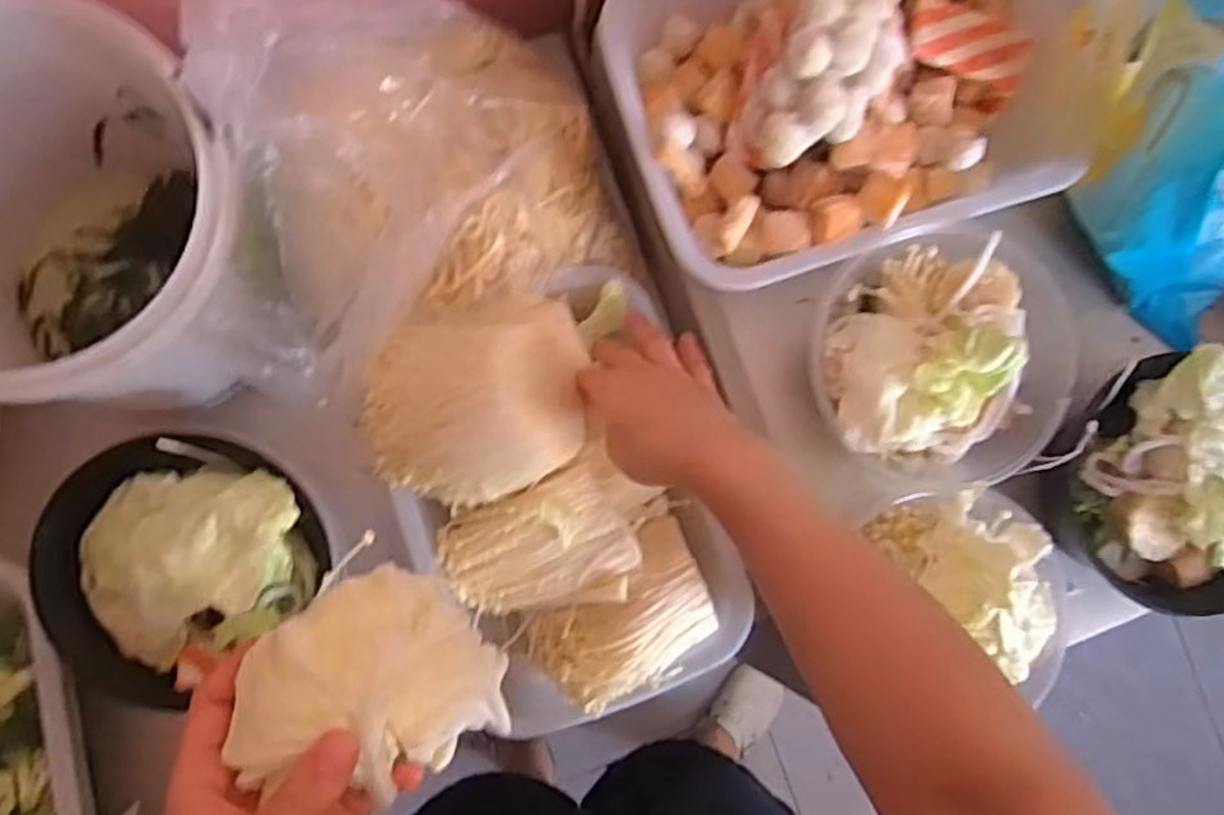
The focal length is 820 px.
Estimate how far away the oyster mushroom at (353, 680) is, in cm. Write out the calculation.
Edges: (230, 718), (509, 718)
Real size ≈ 11.5 cm
Size in pixels = 509 - 230 = 279 px
Distance from the camera = focal length × real size / size in pixels = 820 × 11.5 / 279 = 33.8 cm
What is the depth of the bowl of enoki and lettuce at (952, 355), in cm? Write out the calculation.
Edges: (809, 356), (1078, 356)
Real size ≈ 17.2 cm
Size in pixels = 1078 - 809 = 269 px
Distance from the camera = focal length × real size / size in pixels = 820 × 17.2 / 269 = 52.4 cm
